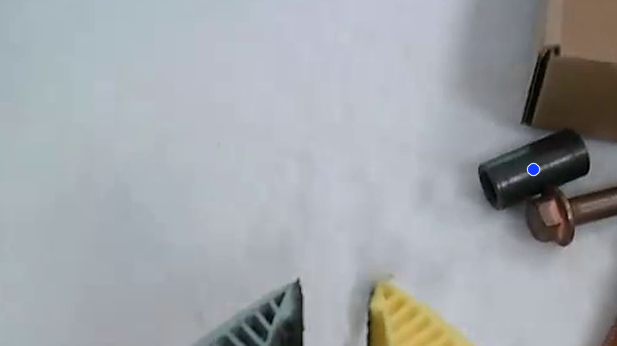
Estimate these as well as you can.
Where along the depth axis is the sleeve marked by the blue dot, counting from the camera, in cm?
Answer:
20.0 centimetres
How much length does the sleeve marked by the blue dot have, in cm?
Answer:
3.8 centimetres
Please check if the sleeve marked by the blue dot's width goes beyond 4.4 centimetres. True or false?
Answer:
false
